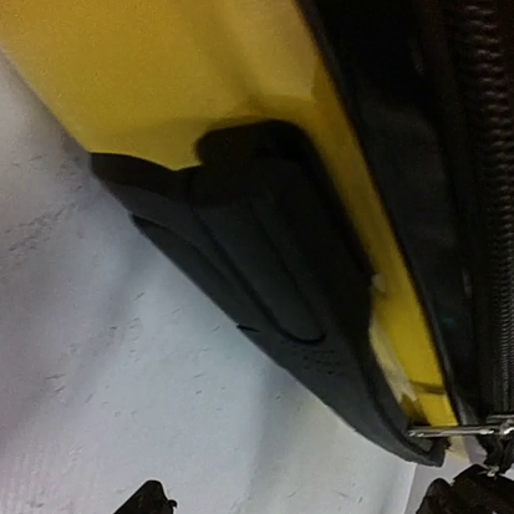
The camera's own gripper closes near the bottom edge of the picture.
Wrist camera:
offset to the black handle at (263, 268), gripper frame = 0.01 m left, then 0.06 m up, then 0.01 m forward
